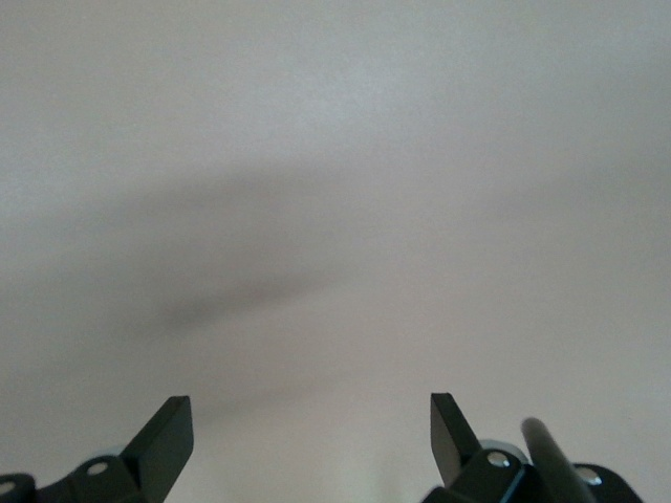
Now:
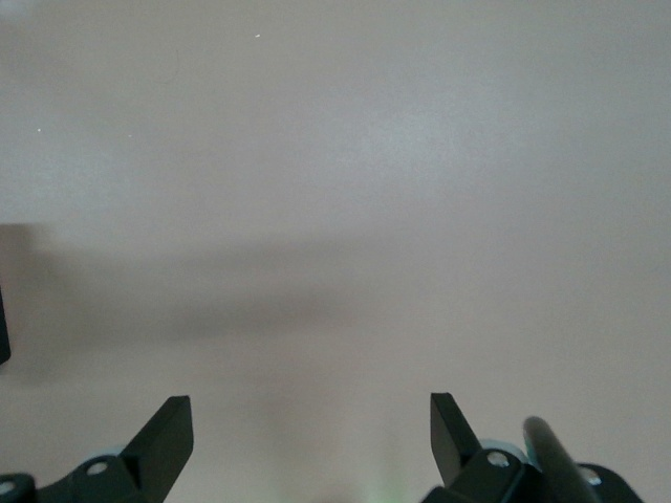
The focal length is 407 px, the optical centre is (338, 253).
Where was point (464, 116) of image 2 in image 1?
[435, 70]
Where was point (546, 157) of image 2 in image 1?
[546, 115]
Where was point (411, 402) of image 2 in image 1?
[405, 443]
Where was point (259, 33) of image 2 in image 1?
out of view
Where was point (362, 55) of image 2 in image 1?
out of view
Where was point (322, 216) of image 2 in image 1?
[254, 237]
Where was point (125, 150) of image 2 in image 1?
out of view
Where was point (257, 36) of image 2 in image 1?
out of view
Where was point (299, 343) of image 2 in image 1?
[252, 404]
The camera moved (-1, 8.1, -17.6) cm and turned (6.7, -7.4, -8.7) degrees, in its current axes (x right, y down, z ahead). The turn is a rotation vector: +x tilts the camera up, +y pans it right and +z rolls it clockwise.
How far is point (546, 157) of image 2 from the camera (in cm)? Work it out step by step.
Same point in image 1: (546, 115)
Lens distortion: small
Corrected for the turn = (546, 115) rotated by (-6.7, 7.4, 8.7) degrees = (626, 196)
Disparity in x = 626 − 546 = 80 px
Pixels from centre = 626 − 338 = 288 px
Depth = (focal length × move right − pixels from centre × move ahead) / disparity = (407 × (-1) − 288 × (-17.6)) / 80 = (-407 − (-5068.8)) / 80 = 4661.8 / 80 = 58.3 cm
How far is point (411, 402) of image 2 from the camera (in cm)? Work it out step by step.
Same point in image 1: (405, 443)
Lens distortion: small
Corrected for the turn = (405, 443) rotated by (-6.7, 7.4, 8.7) degrees = (430, 524)
Disparity in y = 524 − 402 = 122 px
Pixels from centre = 524 − 253 = 271 px
Depth = (focal length × move down − pixels from centre × move ahead) / disparity = (407 × 8.1 − 271 × (-17.6)) / 122 = (3296.7 − (-4769.6)) / 122 = 8066.3 / 122 = 66.1 cm
